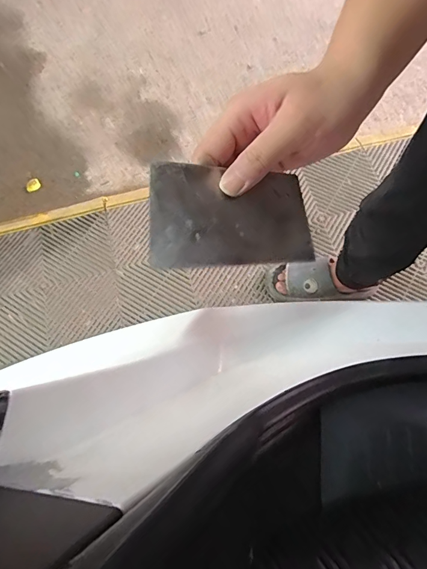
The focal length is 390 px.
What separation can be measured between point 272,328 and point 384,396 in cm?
10.2

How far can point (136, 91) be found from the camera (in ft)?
4.52

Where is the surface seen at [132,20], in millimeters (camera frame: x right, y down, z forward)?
(-313, -1020, 1522)

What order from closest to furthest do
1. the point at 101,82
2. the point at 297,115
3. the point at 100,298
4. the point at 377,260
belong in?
the point at 297,115
the point at 377,260
the point at 100,298
the point at 101,82

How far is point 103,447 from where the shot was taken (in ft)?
0.58

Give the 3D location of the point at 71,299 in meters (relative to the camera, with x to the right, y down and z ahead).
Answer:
(-0.383, 0.040, 1.064)

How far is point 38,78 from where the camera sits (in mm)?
1442

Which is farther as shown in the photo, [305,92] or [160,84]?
[160,84]

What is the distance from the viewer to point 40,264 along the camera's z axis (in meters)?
1.12

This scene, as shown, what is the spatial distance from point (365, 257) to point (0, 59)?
1470 millimetres

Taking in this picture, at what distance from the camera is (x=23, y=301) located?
106.8cm

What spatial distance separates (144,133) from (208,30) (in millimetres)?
519

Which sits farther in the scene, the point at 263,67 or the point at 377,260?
the point at 263,67

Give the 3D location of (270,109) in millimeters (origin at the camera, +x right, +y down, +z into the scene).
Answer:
(38, -118, 265)

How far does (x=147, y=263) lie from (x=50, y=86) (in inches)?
33.61

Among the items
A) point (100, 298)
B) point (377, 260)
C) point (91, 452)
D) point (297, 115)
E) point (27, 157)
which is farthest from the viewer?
point (27, 157)

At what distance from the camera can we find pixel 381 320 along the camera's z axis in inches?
13.32

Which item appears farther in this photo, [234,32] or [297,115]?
[234,32]

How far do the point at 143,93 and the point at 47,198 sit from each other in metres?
0.50

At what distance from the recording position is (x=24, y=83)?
142.9cm

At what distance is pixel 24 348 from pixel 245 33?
1328 millimetres

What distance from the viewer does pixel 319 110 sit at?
253mm

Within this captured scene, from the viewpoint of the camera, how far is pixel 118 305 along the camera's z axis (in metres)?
1.04
